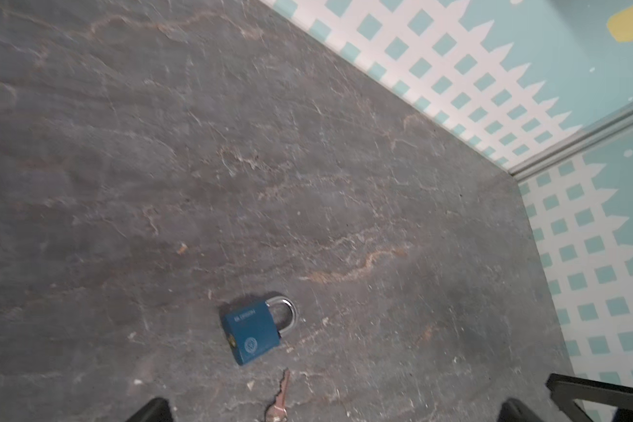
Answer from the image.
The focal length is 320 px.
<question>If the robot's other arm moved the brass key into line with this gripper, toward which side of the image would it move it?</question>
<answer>right</answer>
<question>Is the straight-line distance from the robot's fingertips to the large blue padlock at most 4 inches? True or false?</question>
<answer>false</answer>
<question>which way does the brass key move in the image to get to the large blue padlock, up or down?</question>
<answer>up</answer>
